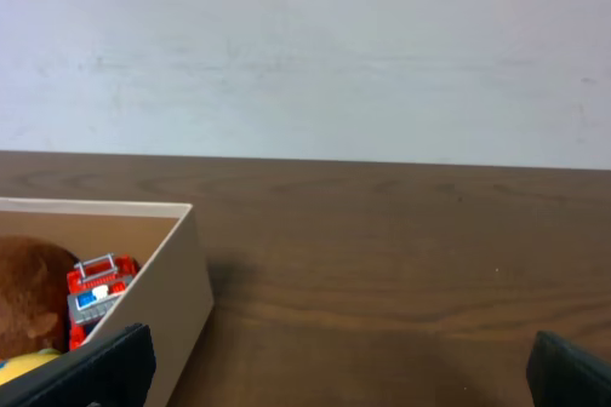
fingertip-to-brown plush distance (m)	0.27
